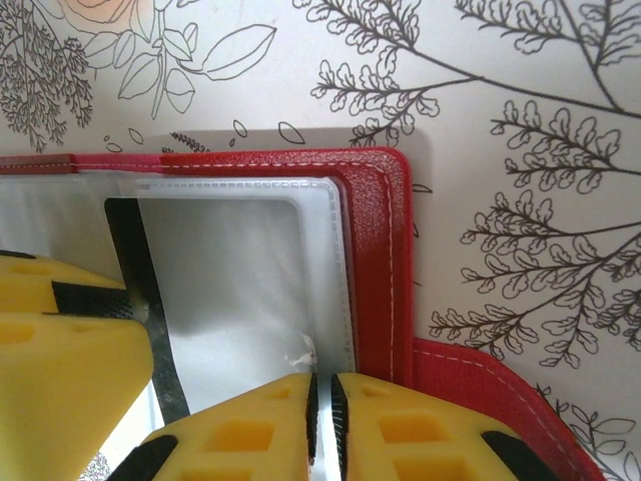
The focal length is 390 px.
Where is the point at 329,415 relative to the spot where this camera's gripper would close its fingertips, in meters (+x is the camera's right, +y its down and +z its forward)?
(0.000, 0.009, 0.006)

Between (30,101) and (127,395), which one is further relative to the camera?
(30,101)

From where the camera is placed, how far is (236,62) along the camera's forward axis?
8.3cm

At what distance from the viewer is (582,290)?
6.8 centimetres

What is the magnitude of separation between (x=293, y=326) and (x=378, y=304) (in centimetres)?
2.3

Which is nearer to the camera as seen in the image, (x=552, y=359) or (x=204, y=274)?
(x=552, y=359)

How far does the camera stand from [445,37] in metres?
0.065

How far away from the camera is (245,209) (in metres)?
0.089

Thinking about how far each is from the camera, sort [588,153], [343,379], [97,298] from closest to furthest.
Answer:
1. [588,153]
2. [343,379]
3. [97,298]

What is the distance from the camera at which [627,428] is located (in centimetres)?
7.2

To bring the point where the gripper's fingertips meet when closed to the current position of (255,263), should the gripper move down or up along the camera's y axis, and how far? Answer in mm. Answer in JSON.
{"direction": "up", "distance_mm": 30}

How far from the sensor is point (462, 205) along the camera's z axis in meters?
0.072

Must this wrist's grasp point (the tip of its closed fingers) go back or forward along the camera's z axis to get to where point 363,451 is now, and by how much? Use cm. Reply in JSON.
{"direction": "back", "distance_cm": 3.5}

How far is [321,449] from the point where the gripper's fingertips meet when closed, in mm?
22

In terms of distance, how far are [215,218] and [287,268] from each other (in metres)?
0.021

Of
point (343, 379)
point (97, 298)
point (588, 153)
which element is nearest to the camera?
point (588, 153)

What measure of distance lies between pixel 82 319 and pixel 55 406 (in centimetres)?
2.1

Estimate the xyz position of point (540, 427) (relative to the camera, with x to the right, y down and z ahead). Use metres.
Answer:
(0.043, 0.037, 0.077)

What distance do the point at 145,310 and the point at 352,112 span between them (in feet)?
0.263

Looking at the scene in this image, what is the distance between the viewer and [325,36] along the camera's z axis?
2.89 inches

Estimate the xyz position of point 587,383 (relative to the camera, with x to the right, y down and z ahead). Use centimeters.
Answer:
(4.9, 2.7, 7.2)

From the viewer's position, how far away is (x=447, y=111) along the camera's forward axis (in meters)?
0.068

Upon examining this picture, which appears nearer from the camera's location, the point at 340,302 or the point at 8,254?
the point at 340,302

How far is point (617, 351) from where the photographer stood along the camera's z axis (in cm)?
6.8

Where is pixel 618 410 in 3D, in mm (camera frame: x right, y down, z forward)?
(54, 31, 71)

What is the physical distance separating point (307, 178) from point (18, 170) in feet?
0.350

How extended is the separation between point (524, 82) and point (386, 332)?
0.053 metres
